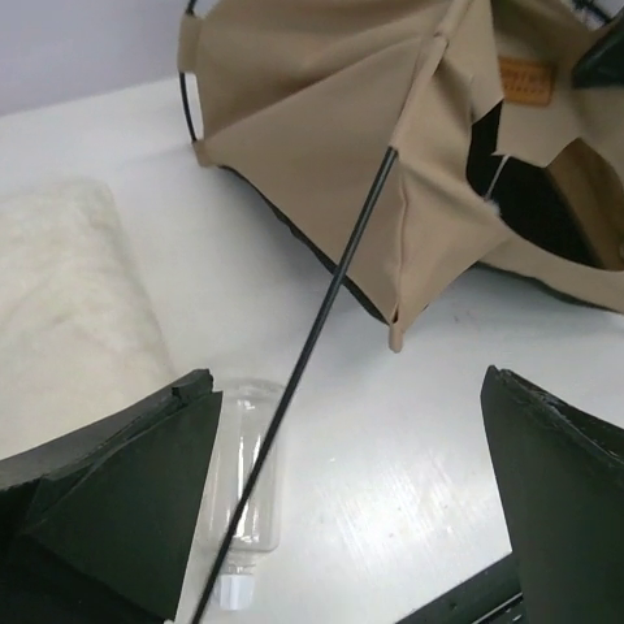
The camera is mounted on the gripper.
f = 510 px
Q: A scan reads the image's pixels row by row starting from the top. Which does it reach first, the white cap at (x=237, y=588) or the thin black pole at (x=389, y=159)?
A: the thin black pole
Q: Which way would a fan aimed from the thin black pole at (x=389, y=159) at the white cap at (x=237, y=588) push the air, right or left as seen by the camera?
A: left
Q: If the white cap at (x=237, y=588) stays put and the thin black pole at (x=389, y=159) is nudged so they separate, which way is the thin black pole at (x=389, y=159) nudged, right or left, as the camera sees it?
A: right
